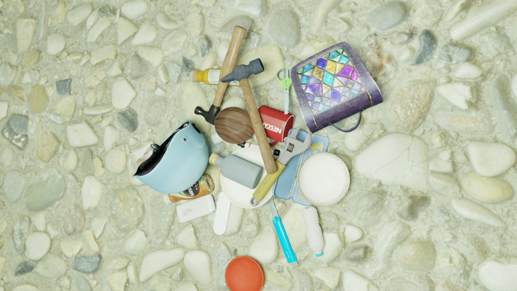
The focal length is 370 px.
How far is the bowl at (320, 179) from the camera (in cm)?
102.2
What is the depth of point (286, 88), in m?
1.069
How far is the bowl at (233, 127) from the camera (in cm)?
111.1
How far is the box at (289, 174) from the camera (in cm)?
107.1
